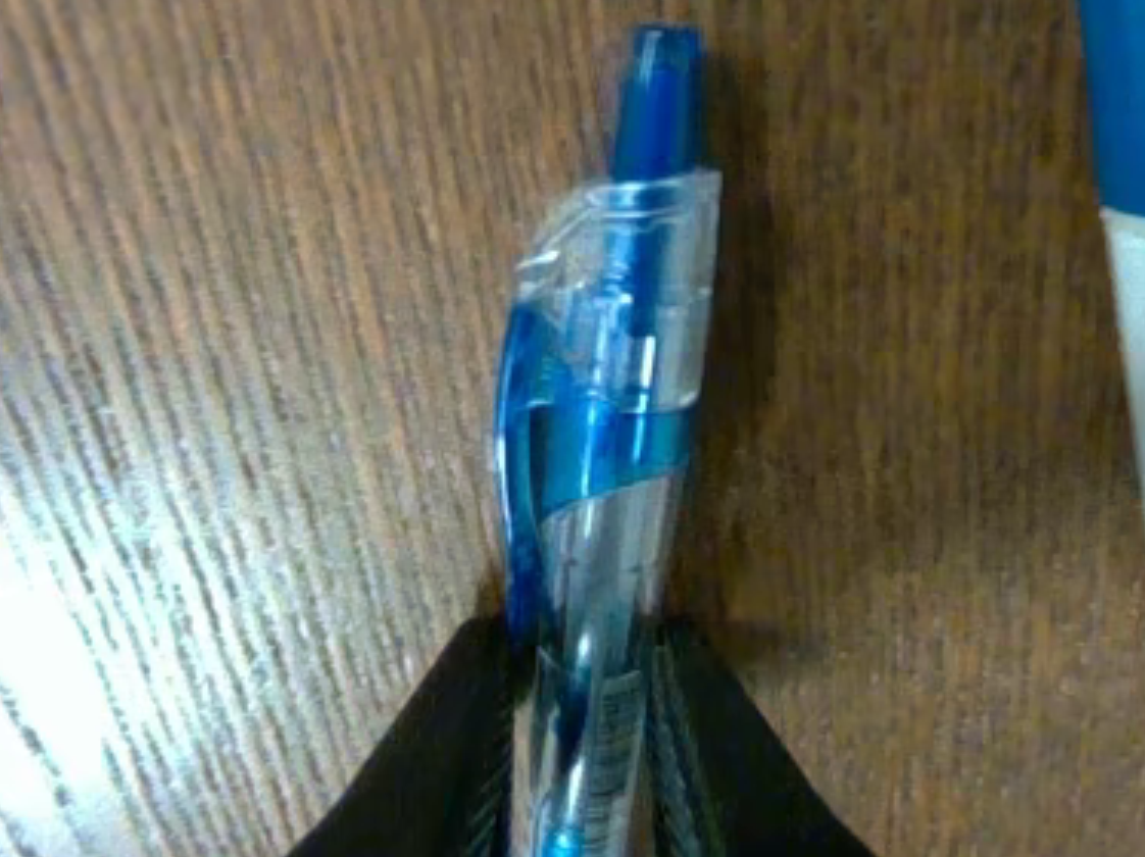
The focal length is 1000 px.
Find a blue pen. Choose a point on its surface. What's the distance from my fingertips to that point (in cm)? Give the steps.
Where the fingertips would meet: at (583, 669), depth: about 9.5 cm
Blue pen: at (613, 273), depth: about 7.8 cm
Ahead = object depth - fingertip depth = 7.8 - 9.5 = -1.7 cm
Right of the fingertips: about 0.3 cm
Down from the fingertips: about -3.7 cm
Straight-line distance = sqrt(ahead^2 + right^2 + down^2) = sqrt((-1.7)^2 + 0.3^2 + (-3.7)^2) = 4.1 cm
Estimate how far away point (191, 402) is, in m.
0.089
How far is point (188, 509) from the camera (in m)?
0.092
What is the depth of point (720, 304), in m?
0.085
